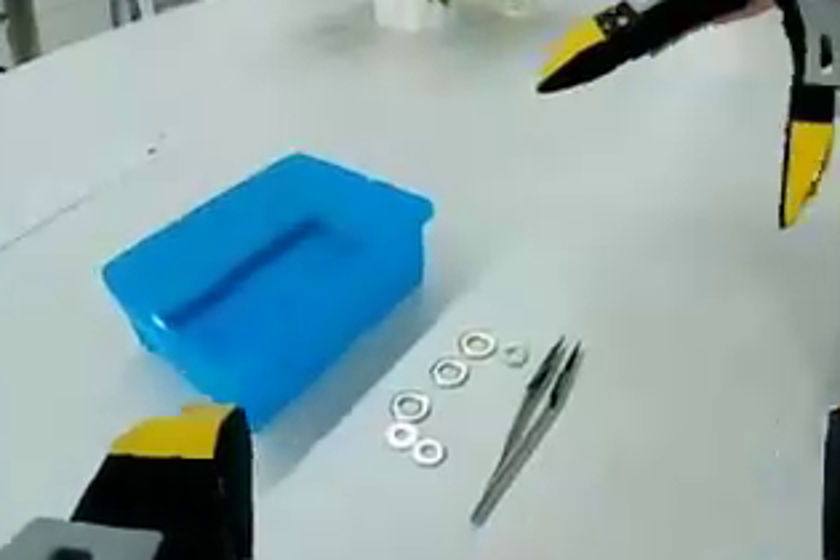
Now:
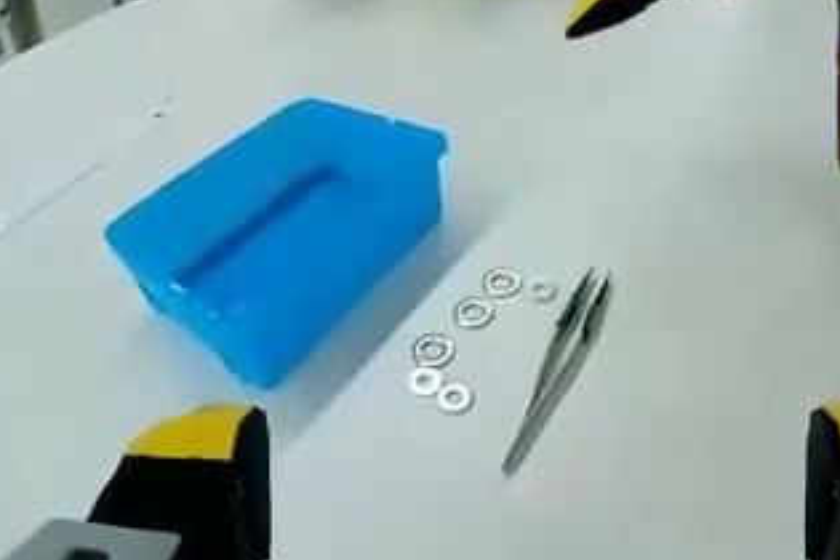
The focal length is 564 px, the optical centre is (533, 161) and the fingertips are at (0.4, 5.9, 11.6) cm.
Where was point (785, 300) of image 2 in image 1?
[746, 366]
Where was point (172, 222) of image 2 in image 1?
[164, 266]
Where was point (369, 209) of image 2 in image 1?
[353, 267]
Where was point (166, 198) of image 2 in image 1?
[160, 243]
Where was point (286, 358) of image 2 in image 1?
[270, 404]
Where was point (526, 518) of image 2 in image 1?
out of view
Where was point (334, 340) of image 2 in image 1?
[316, 391]
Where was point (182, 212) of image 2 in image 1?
[174, 256]
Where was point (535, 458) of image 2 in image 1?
[502, 511]
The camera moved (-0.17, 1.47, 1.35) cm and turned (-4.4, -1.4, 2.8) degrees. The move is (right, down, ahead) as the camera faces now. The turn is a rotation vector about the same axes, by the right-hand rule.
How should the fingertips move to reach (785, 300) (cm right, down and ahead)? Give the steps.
In image 1: (746, 366)
Lens distortion: too large to triangulate
Depth ≈ 27.0 cm
Right of the camera ≈ 13.3 cm
Down from the camera ≈ 7.3 cm
Offset = (right, down, depth) − fingertips = (13.3, 7.3, 27.0) − (0.4, 5.9, 11.6) = (12.9, 1.4, 15.4) cm
Would closing now pinch that exact spot? no
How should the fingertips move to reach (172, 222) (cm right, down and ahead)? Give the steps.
In image 1: (164, 266)
Lens distortion: too large to triangulate
Depth ≈ 26.7 cm
Right of the camera ≈ -20.2 cm
Down from the camera ≈ 3.4 cm
Offset = (right, down, depth) − fingertips = (-20.2, 3.4, 26.7) − (0.4, 5.9, 11.6) = (-20.6, -2.5, 15.1) cm
Would closing now pinch that exact spot? no
